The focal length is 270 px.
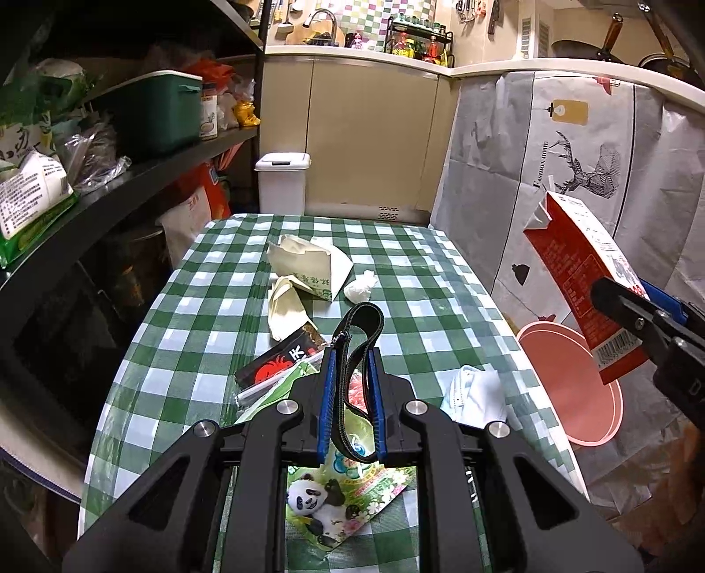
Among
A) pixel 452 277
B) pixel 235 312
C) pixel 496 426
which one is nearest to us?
pixel 496 426

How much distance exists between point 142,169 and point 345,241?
0.363m

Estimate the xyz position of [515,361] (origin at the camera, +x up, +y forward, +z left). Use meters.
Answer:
(-0.091, 0.279, -0.198)

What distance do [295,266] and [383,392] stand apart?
0.244 metres

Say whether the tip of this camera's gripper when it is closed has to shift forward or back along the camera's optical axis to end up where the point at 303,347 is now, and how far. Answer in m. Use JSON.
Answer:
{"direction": "forward", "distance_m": 0.100}

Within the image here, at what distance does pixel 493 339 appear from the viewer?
1.007ft

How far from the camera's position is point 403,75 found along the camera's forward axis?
2.937 ft

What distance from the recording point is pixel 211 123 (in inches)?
20.25

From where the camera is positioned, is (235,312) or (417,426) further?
(235,312)

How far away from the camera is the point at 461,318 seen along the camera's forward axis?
334 mm

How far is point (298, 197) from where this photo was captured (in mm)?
963

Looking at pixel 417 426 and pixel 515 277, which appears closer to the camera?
pixel 417 426

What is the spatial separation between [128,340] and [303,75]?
3.653ft

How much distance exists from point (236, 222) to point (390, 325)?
36.3cm

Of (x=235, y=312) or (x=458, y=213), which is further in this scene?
(x=458, y=213)

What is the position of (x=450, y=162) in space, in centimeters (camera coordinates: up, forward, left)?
(53.0, 102.0, -41.6)

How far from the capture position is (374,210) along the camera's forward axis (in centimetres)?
130.9

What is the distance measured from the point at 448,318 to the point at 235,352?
258 millimetres

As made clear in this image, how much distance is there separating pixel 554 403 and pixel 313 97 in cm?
130.1

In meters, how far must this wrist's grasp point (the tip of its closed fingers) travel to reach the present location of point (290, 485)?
0.121

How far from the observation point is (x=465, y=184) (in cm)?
90.3

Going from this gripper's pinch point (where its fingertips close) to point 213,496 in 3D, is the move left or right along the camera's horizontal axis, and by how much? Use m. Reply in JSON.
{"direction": "left", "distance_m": 0.035}

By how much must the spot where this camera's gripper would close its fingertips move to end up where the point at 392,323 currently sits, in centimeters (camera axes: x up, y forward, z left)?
(-0.9, 18.7, -4.7)

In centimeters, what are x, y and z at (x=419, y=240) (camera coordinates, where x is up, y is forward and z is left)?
(9.0, 50.9, -12.9)

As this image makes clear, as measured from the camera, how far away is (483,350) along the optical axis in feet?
0.952

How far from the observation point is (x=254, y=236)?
1.496ft

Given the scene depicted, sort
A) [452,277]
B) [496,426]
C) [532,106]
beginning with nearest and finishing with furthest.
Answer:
[496,426] → [452,277] → [532,106]
